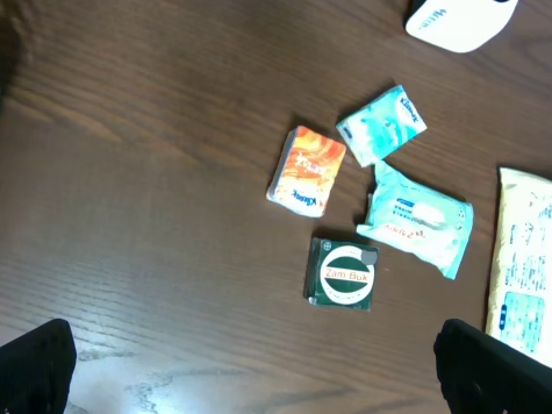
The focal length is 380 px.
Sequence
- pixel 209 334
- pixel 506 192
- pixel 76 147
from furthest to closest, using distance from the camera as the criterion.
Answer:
pixel 506 192 > pixel 209 334 > pixel 76 147

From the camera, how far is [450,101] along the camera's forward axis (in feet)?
1.43

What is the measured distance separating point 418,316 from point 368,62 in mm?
278

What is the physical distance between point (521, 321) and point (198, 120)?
1.309 feet

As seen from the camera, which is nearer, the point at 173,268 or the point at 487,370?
the point at 487,370

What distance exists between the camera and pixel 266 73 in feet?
1.23

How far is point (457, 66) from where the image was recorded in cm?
43.8

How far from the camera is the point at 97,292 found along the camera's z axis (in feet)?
1.06

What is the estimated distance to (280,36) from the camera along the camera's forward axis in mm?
379

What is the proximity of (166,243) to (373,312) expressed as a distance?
0.22 meters

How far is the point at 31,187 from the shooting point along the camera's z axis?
311mm

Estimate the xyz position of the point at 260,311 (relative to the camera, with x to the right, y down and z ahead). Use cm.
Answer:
(-1.5, 10.1, 36.6)

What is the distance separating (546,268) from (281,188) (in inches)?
11.89

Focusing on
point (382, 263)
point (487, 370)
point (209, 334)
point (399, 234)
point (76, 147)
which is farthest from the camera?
point (382, 263)

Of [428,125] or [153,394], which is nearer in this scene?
[153,394]

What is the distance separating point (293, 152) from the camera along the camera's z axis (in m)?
0.35

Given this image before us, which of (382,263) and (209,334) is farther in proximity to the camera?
(382,263)

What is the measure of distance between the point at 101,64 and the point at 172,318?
24.0 centimetres

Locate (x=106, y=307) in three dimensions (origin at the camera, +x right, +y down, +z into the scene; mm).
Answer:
(-151, 90, 326)

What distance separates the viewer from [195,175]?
351 millimetres

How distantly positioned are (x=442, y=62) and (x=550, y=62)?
0.508 ft

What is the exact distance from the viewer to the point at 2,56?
0.31 meters

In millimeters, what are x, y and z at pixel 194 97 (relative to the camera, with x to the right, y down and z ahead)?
(-77, -104, 353)
